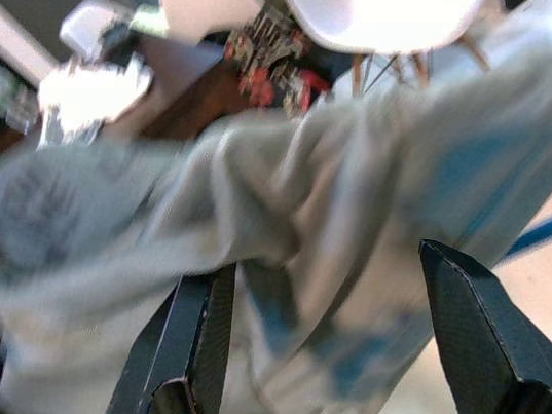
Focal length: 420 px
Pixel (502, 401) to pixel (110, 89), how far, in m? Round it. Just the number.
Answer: 0.83
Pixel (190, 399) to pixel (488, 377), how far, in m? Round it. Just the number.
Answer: 0.05
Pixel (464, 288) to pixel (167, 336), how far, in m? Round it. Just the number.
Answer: 0.06
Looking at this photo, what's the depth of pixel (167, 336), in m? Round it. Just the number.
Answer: 0.08
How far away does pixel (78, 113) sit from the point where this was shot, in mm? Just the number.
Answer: 776
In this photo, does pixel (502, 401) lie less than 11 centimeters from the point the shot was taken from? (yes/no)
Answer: Yes
